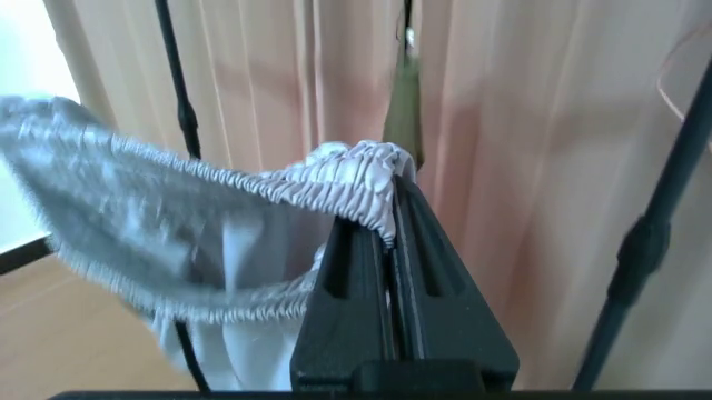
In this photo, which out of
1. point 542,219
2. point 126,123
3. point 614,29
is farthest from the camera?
point 126,123

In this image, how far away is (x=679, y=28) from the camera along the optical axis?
0.434 m

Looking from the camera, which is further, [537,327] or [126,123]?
[126,123]

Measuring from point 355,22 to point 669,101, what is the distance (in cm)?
47.3

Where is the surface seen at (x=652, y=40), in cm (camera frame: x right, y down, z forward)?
(37.5, -20.2, 45.0)

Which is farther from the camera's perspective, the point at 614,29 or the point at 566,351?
the point at 566,351

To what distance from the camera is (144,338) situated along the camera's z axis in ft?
3.860

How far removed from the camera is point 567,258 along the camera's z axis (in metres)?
0.649

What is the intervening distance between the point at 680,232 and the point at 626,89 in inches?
9.41

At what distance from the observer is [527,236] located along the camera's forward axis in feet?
2.183

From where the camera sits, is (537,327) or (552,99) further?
(537,327)

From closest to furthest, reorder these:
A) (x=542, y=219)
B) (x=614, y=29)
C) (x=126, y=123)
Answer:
(x=614, y=29)
(x=542, y=219)
(x=126, y=123)

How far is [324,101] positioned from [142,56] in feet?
1.706

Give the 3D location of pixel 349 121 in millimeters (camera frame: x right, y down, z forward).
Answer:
(-10, -159, 729)

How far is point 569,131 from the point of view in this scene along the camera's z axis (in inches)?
21.62

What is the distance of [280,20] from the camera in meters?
0.675

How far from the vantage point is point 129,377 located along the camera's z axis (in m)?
1.061

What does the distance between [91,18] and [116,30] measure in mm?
84

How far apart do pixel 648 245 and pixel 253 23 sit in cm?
71.1

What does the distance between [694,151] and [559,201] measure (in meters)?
0.329

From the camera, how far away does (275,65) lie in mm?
730

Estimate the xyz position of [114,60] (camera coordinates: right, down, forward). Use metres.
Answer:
(-0.642, -0.374, 0.949)

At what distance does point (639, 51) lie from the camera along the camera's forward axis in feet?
1.513
